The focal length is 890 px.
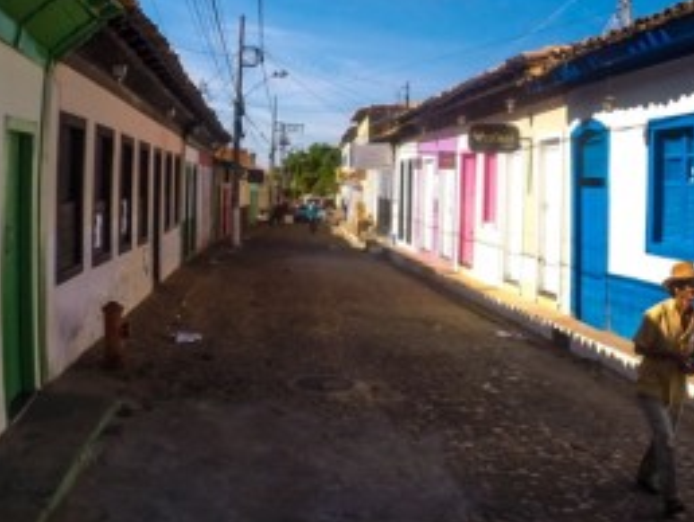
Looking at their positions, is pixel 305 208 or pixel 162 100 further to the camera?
pixel 305 208

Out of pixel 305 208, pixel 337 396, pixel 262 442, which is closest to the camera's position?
pixel 262 442

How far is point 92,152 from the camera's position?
946cm

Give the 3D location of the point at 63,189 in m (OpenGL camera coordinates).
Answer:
(-2.63, 0.69, -8.41)

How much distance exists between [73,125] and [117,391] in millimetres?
2548

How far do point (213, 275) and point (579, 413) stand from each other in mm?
12214

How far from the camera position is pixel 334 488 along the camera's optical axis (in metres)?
5.62

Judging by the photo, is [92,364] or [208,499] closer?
[208,499]

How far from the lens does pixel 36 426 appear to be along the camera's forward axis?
21.6 ft

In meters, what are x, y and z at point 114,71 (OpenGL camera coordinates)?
(-2.64, 2.18, -10.10)

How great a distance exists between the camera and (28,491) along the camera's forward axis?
519 centimetres

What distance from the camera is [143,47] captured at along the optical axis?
430 inches

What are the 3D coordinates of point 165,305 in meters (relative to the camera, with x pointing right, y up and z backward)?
(-2.76, -0.63, -13.92)

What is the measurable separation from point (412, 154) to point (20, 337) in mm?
18487

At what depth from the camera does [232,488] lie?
5620 millimetres

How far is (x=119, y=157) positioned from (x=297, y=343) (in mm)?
3258

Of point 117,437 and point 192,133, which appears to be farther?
point 192,133

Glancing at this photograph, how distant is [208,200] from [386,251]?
21.6ft

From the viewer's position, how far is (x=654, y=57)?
9.67 metres

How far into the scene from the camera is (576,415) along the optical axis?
7.54m

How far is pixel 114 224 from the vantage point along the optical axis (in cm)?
1113

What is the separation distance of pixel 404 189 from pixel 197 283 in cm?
1073

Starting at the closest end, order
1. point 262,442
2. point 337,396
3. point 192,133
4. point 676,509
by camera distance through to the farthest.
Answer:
point 676,509
point 262,442
point 337,396
point 192,133
